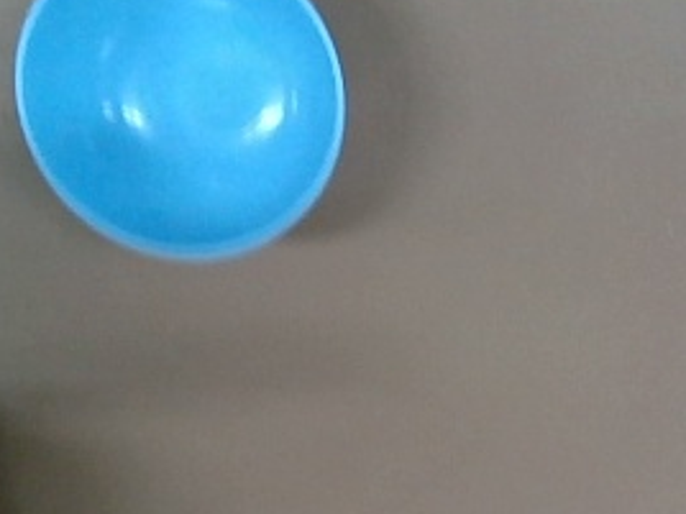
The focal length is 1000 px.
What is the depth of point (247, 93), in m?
0.450
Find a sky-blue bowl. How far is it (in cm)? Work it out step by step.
Location: (177, 70)
Endpoints: (16, 92), (341, 92)
Span in the image = 341 − 16 = 325 px
True span ≈ 13.2 cm
Distance from the camera = focal length × true span ÷ span in the image = 1000 × 13.2 ÷ 325 = 40.6 cm
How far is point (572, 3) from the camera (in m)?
0.453
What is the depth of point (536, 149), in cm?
47.3
